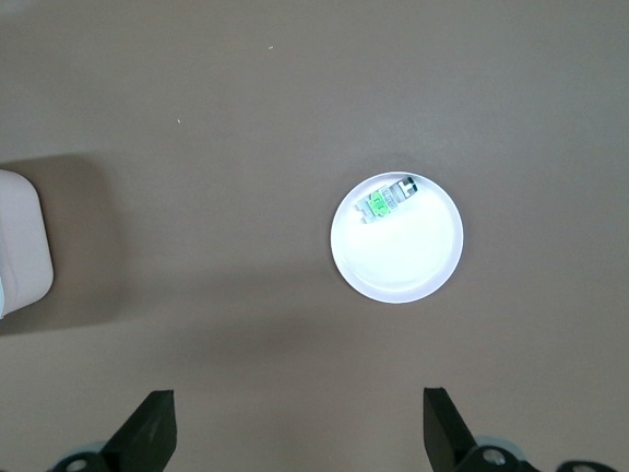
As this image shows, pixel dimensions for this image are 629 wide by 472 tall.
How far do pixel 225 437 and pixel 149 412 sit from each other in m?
0.587

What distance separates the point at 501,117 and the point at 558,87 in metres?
0.085

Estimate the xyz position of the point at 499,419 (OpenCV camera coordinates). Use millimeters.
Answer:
(277, 274, 615)

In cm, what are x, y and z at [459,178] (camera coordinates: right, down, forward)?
(20.4, -8.1, 59.1)

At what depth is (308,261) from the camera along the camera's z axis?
61.8cm

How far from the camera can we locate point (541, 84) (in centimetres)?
57.1

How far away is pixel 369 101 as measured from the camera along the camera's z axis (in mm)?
591

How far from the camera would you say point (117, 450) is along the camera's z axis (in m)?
0.115

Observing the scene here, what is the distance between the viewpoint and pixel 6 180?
571mm

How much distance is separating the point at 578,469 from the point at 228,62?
61.7cm

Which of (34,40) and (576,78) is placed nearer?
(576,78)

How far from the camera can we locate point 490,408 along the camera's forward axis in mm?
615

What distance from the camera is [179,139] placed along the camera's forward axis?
617 millimetres

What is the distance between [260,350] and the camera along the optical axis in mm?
635

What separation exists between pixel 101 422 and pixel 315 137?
0.554 meters

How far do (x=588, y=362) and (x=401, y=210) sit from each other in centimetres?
35.4

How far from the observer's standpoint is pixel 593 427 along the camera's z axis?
1.985ft

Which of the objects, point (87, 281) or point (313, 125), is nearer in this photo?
point (313, 125)

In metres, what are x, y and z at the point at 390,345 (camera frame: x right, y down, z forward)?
(0.112, 0.162, 0.619)

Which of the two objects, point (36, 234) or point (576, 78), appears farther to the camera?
point (36, 234)

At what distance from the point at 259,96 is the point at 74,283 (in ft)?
1.302
